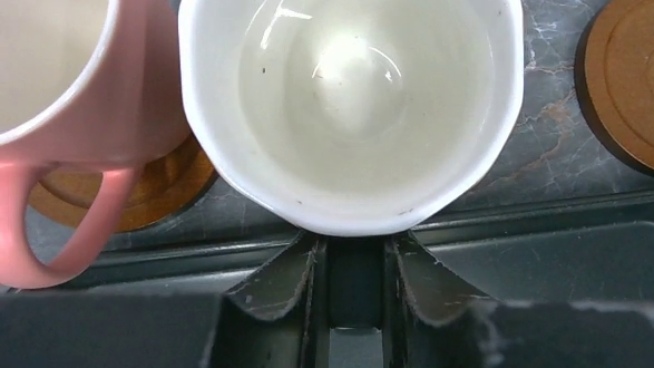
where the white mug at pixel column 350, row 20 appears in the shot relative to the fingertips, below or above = above
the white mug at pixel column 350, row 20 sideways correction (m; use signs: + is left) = 0.002
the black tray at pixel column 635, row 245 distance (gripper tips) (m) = 0.158
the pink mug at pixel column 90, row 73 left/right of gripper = left
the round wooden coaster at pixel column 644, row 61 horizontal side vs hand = right
